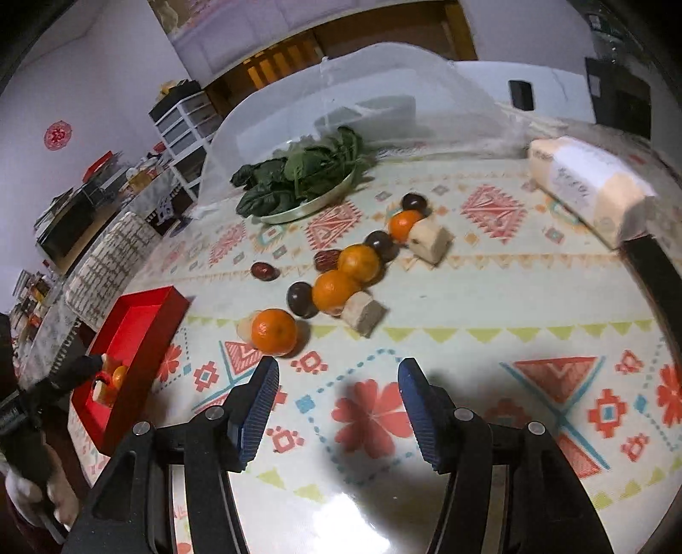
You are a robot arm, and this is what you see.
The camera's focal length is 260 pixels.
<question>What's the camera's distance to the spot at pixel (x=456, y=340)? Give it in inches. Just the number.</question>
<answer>6</answer>
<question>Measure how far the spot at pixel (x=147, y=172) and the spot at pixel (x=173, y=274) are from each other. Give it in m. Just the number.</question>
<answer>1.45</answer>
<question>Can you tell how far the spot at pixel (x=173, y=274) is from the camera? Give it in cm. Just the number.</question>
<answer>40</answer>
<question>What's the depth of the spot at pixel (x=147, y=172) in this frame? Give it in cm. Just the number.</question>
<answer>122</answer>
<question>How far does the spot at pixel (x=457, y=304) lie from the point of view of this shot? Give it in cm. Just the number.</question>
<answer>18</answer>
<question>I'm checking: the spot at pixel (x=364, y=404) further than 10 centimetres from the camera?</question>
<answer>Yep</answer>
